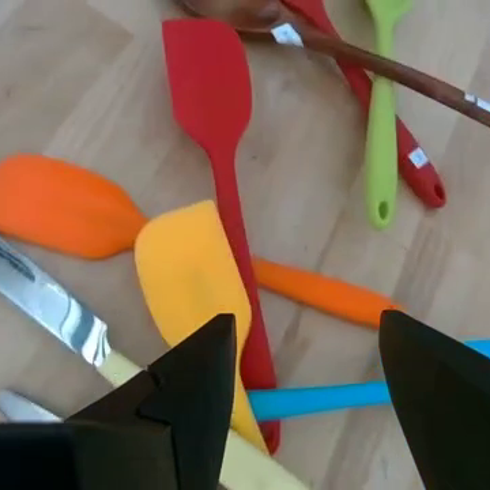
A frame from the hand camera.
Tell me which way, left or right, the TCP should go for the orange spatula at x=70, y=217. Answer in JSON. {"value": "left"}
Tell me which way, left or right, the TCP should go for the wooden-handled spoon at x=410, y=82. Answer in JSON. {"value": "right"}
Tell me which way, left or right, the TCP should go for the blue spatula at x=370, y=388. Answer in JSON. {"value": "right"}
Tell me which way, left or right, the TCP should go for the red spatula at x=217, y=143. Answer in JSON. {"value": "left"}
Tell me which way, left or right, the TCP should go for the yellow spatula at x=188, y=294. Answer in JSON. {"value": "left"}
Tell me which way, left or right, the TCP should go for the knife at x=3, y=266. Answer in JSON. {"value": "left"}
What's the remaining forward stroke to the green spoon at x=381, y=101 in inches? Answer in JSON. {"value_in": 6.1}
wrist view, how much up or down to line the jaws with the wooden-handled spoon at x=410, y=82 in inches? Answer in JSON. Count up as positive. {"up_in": 2.3}
